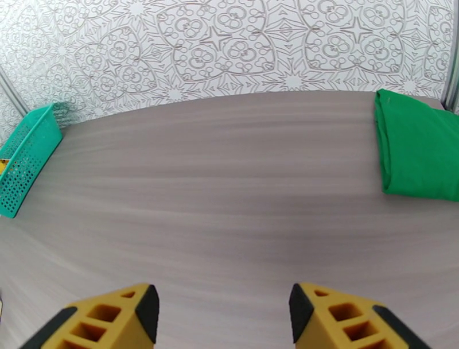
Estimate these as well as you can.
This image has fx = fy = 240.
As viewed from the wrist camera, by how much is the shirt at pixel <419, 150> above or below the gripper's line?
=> 14 mm up.
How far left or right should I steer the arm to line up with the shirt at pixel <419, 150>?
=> 224 mm right.
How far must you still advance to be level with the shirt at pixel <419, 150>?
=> Around 146 mm.
